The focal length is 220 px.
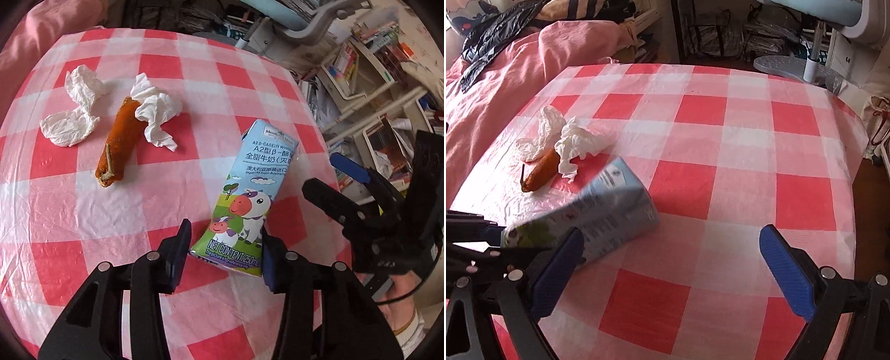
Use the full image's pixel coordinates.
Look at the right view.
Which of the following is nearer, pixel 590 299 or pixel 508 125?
pixel 590 299

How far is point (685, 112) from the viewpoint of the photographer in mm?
242

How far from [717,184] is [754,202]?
0.035m

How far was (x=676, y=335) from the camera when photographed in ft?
0.394

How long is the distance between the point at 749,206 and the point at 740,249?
0.037 m

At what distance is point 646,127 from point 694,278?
0.165 meters

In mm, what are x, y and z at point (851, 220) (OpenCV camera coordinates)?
(155, 37, 135)

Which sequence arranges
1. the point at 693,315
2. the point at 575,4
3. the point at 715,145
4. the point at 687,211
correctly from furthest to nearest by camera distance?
the point at 575,4 > the point at 715,145 > the point at 687,211 > the point at 693,315

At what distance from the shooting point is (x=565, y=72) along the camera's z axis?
36.8 cm

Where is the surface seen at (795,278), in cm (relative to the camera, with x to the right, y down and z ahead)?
(5.1, 4.1, 7.0)

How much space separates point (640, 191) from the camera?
0.139 meters

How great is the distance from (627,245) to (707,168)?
0.319 feet

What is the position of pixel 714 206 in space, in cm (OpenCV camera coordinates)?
(3.7, 2.2, 17.2)

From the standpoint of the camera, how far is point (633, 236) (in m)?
0.163

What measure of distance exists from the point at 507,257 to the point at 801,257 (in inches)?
6.27

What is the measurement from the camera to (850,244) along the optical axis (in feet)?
0.407

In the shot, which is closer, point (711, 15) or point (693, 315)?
point (693, 315)

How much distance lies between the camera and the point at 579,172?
21.7cm

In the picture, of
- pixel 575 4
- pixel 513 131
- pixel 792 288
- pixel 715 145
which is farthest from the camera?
pixel 575 4

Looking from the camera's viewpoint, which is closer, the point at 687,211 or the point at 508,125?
the point at 687,211

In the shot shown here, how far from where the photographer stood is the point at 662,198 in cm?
18.4

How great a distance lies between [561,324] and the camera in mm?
129

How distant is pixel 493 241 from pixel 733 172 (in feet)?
0.707
